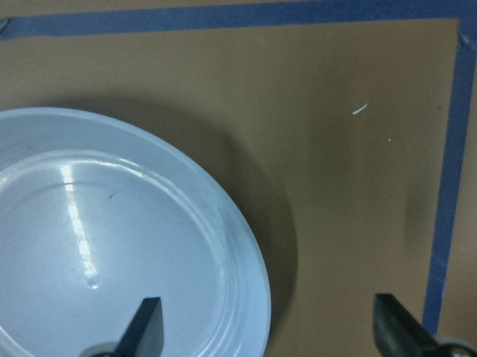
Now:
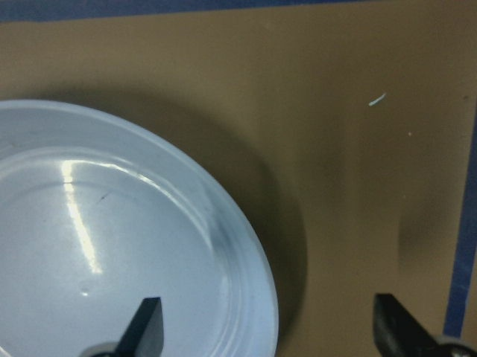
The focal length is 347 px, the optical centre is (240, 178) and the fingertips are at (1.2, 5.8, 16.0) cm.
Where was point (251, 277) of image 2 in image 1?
[246, 270]
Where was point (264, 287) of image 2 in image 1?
[258, 279]
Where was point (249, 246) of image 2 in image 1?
[244, 241]
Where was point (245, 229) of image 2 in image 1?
[241, 226]
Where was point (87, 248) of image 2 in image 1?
[95, 243]
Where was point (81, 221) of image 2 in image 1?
[90, 218]
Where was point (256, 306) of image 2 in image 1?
[250, 296]
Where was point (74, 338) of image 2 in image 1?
[81, 327]
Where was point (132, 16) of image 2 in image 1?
[140, 32]
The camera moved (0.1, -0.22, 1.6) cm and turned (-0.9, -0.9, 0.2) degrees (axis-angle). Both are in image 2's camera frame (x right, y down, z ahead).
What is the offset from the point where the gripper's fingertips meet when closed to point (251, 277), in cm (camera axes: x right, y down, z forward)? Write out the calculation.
Match in image 1: (246, 270)
Lens distortion: small, but the shift is too small to rely on once the turn is undone
Depth by eye ≈ 16.6 cm
Right of the camera = (x − centre x) × depth / focal length = (251 − 240) × 16.6 / 347 = 0.5 cm
Down from the camera = (y − centre y) × depth / focal length = (277 − 178) × 16.6 / 347 = 4.7 cm
From the fingertips = (right, down, depth) − fingertips = (0.5, 4.7, 16.6) − (1.2, 5.8, 16.0) = (-0.7, -1.1, 0.6) cm
Is that point where the fingertips would close? maybe
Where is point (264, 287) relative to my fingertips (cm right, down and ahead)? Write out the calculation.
Match in image 1: (258, 279)
Lens distortion: small
With the camera's turn undone = (258, 279) rotated by (0.9, 0.9, -0.2) degrees = (264, 273)
Parallax in y = 273 − 287 = -14 px
Pixels from centre = 273 − 178 = 95 px
Depth = (focal length × move down − pixels from centre × move ahead) / parallax = (347 × (-0.22) − 95 × 1.6) / (-14) = (-76.34 − 152) / (-14) = -228.34 / (-14) = 16.3 cm
Right of the camera = (x − centre x) × depth / focal length = (264 − 240) × 16.3 / 347 = 1.1 cm
Down from the camera = (y − centre y) × depth / focal length = (287 − 178) × 16.3 / 347 = 5.1 cm
From the fingertips = (right, down, depth) − fingertips = (1.1, 5.1, 16.3) − (1.2, 5.8, 16.0) = (-0.1, -0.7, 0.3) cm
Is that point where the fingertips would close? yes
